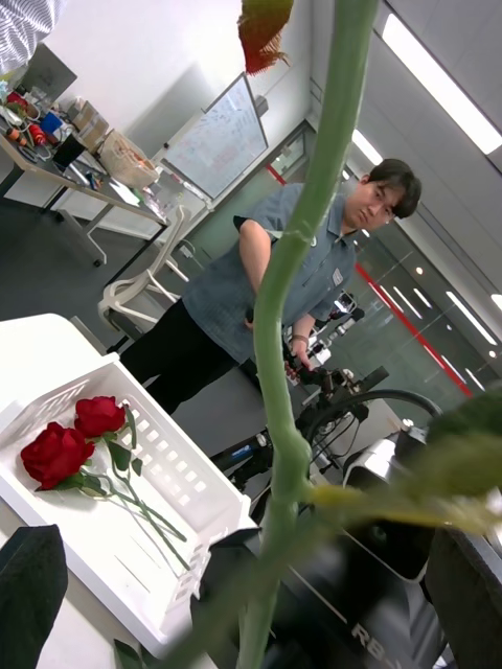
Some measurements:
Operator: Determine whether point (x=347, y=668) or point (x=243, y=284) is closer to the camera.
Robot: point (x=347, y=668)
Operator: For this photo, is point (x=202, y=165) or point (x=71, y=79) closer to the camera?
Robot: point (x=71, y=79)
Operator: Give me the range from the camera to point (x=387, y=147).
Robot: around 4.75 metres
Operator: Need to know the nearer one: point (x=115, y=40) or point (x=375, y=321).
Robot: point (x=115, y=40)
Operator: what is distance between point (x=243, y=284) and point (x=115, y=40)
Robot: around 1.92 metres
